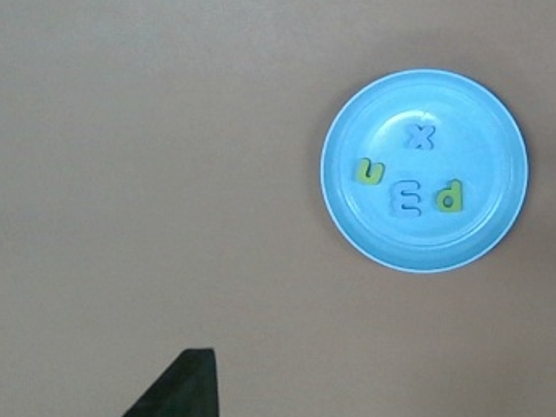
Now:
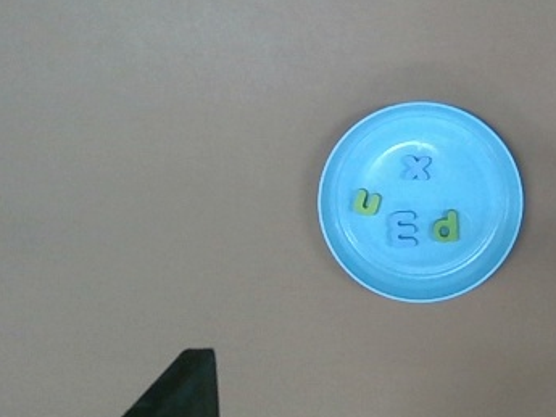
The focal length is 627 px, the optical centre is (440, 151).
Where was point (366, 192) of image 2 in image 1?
[369, 161]
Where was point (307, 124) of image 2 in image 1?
[309, 92]
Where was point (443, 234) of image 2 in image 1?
[447, 204]
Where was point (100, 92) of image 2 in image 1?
[100, 59]
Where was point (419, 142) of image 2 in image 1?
[423, 111]
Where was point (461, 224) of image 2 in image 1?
[465, 194]
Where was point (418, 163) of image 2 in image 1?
[421, 132]
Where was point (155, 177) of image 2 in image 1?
[156, 146]
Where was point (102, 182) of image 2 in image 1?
[102, 150]
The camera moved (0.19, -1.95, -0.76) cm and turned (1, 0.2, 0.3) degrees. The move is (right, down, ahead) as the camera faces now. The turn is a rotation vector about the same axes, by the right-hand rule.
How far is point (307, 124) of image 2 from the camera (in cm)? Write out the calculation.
Same point in image 1: (309, 92)
Lens distortion: small
Corrected for the turn = (309, 92) rotated by (-1, -0.2, -0.3) degrees = (307, 104)
Disparity in y = 104 - 124 = -20 px
Pixels from centre = 104 - 151 = -47 px
Depth = (focal length × move down - pixels from centre × move ahead) / disparity = (627 × (-1.95) - (-47) × (-0.76)) / (-20) = (-1222.65 - 35.72) / (-20) = -1258.37 / (-20) = 62.9 cm
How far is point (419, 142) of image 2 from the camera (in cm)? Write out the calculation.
Same point in image 1: (423, 111)
Lens distortion: small
Corrected for the turn = (423, 111) rotated by (-1, -0.2, -0.3) degrees = (421, 122)
Disparity in y = 122 - 142 = -20 px
Pixels from centre = 122 - 151 = -29 px
Depth = (focal length × move down - pixels from centre × move ahead) / disparity = (627 × (-1.95) - (-29) × (-0.76)) / (-20) = (-1222.65 - 22.04) / (-20) = -1244.69 / (-20) = 62.2 cm
